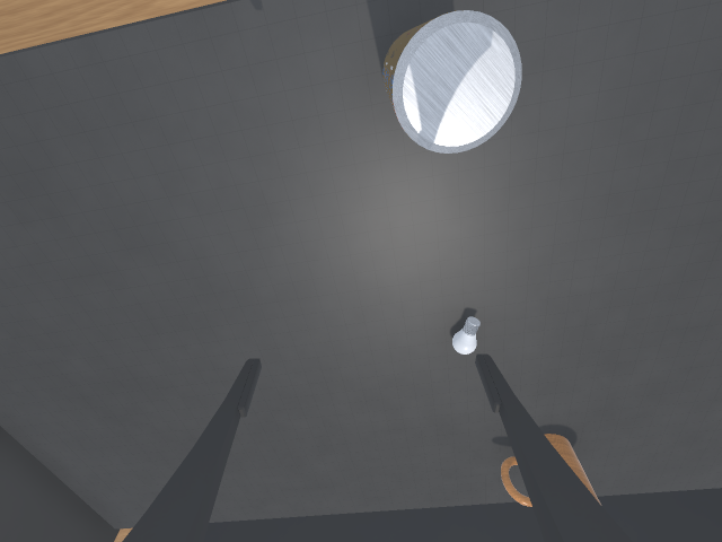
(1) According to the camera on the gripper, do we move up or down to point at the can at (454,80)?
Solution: Up
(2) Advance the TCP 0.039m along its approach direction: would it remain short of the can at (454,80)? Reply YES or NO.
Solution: YES
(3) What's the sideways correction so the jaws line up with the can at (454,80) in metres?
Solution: 0.035m to the right
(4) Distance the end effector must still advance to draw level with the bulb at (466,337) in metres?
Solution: ~0.195m
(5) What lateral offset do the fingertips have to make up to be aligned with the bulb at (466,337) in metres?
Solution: 0.105m to the right
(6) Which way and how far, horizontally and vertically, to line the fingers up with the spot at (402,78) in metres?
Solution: 0.015m to the right, then 0.074m up
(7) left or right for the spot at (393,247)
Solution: Right
